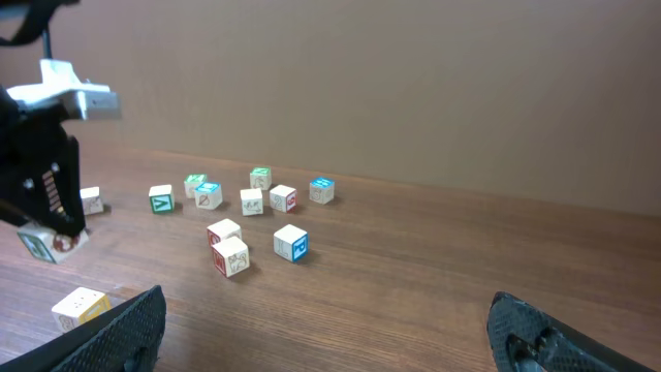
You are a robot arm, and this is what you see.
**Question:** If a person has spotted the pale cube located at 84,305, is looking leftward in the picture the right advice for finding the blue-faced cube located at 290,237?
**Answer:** no

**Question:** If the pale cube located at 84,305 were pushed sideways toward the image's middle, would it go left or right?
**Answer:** right

